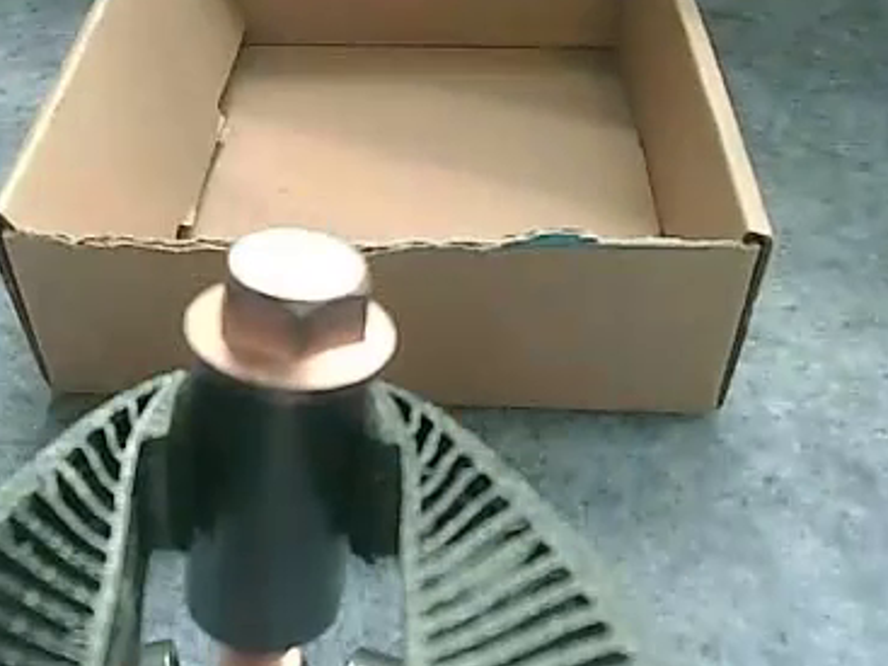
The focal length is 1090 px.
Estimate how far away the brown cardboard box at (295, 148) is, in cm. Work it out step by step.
True size: about 15.5 cm
Opposite edges: (28, 140), (751, 164)
Size in the image = sqrt((751 - 28)^2 + (164 - 140)^2) = 723 px
Depth = focal length * true size / size in the image = 1090 * 15.5 / 723 = 23.4 cm
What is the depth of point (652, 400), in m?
0.235
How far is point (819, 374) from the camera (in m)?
0.249
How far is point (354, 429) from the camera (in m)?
0.109
